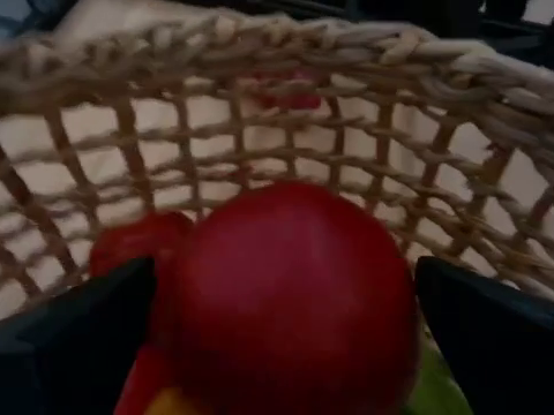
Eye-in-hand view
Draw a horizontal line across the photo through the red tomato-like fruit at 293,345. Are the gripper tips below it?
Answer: No.
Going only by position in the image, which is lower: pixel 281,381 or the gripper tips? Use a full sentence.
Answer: In the image, pixel 281,381 appears lower than the gripper tips.
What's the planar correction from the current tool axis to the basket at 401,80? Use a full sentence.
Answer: To center the basket at 401,80 on the tool axis, the gripper moves 4.1cm to the right and 5.4cm up.
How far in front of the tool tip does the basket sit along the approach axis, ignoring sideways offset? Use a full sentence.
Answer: In the pointing direction, the distance still to close between the jaws and the basket is 4.7cm.
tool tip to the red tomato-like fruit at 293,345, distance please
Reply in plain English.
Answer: Straight-line range from the fingertips to the red tomato-like fruit at 293,345: 3.5cm.
